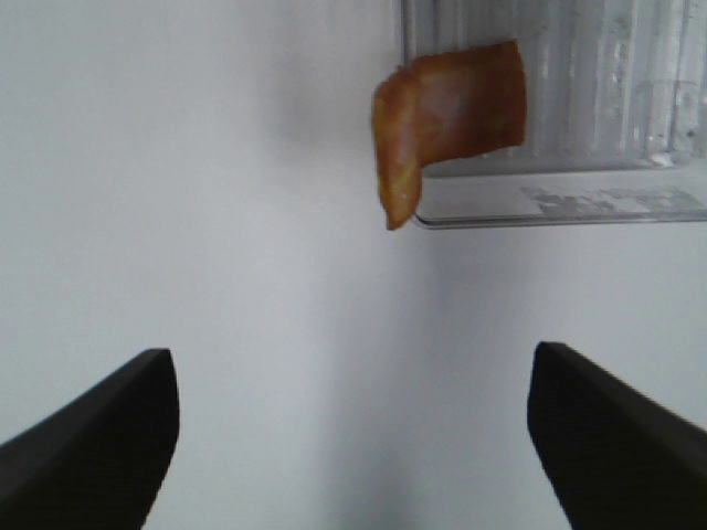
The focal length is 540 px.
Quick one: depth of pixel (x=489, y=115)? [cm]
About 22.9 centimetres.

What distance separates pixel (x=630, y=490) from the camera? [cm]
It's about 8.4 centimetres away.

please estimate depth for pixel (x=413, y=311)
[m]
Looks like 0.266 metres.

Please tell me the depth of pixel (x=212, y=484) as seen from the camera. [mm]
Close to 304 millimetres.

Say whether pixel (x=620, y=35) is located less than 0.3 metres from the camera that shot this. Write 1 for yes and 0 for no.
1

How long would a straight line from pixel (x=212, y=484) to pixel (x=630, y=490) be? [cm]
I'd say 26.8 centimetres.

